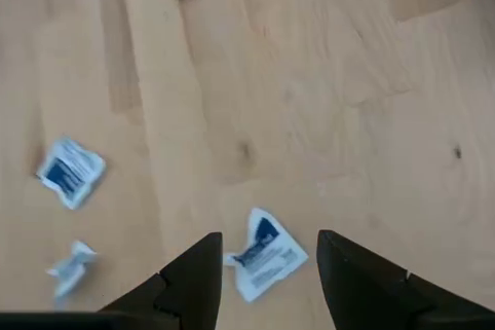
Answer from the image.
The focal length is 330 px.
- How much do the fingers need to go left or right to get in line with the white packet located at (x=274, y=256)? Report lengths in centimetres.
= right 1.4
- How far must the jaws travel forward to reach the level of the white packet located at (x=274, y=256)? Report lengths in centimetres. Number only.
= 8.8
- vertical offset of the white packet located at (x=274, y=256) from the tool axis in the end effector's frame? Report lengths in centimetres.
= down 6.1
